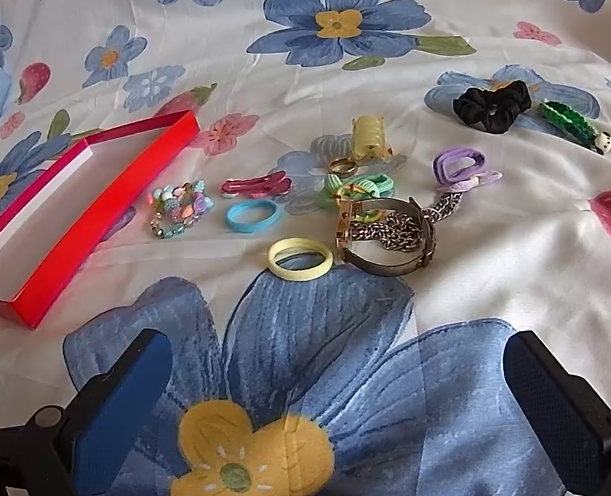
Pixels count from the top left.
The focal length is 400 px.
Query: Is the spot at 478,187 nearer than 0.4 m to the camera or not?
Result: Yes.
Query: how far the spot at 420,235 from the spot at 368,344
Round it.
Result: Approx. 0.09 m.
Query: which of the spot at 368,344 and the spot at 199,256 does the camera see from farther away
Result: The spot at 199,256.
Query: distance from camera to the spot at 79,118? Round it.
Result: Approx. 0.56 m.
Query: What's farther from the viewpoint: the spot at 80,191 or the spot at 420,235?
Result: The spot at 80,191.
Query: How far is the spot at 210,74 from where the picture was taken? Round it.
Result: Approx. 0.53 m.
